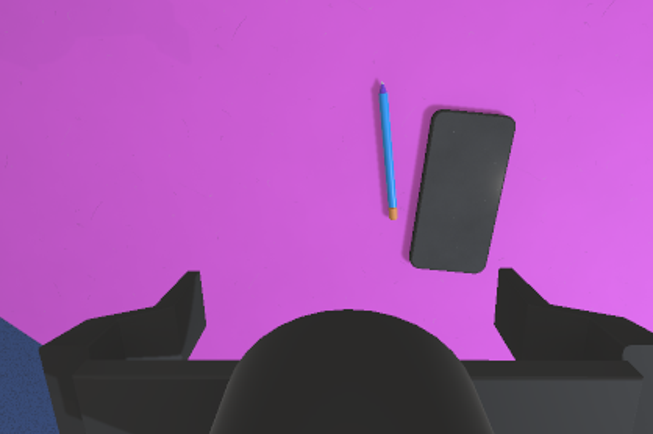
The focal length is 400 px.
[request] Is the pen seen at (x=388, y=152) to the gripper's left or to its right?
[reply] right
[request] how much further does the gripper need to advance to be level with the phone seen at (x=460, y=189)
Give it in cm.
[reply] 22.3
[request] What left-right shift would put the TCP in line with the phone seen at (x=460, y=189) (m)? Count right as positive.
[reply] +0.103
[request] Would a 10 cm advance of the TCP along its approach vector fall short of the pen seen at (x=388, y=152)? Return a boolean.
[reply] true
